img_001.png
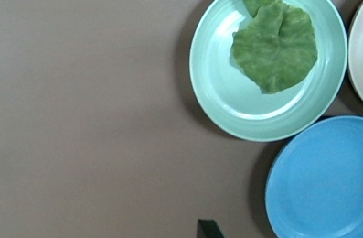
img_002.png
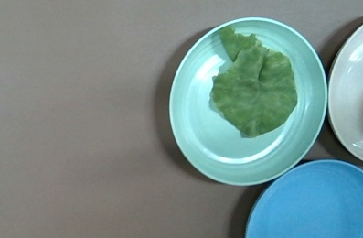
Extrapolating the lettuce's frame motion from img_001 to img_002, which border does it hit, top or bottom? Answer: Bottom
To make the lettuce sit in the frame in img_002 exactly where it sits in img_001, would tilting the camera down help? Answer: Yes
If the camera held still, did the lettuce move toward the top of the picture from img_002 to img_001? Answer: Yes
